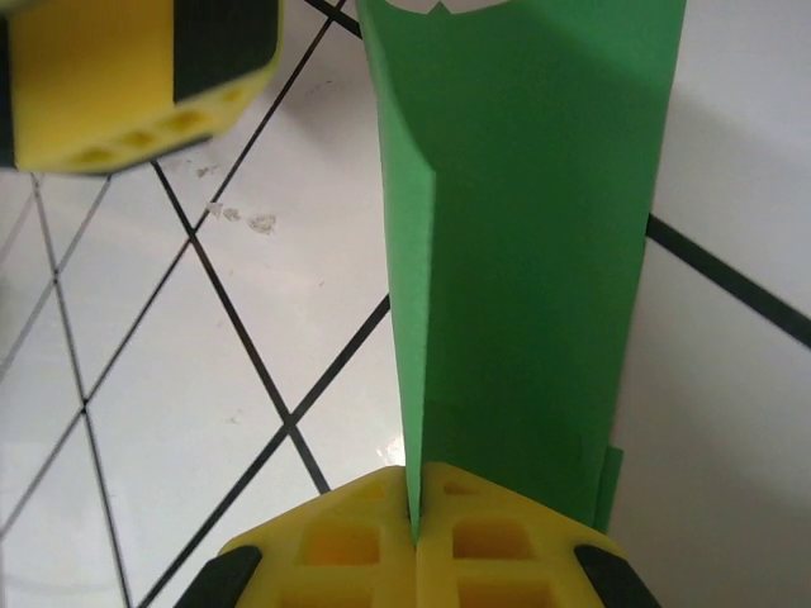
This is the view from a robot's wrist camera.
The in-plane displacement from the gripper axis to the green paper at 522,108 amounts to 0.025 meters to the right and 0.062 meters up.
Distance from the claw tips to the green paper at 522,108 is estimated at 0.089 meters.
